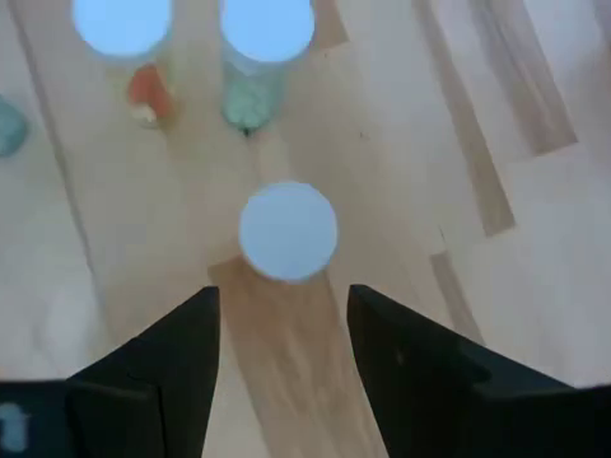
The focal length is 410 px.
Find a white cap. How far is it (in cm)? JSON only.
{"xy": [289, 228], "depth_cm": 11.1}
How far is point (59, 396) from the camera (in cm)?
3.5
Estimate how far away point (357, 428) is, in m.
0.167
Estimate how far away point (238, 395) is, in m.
0.163
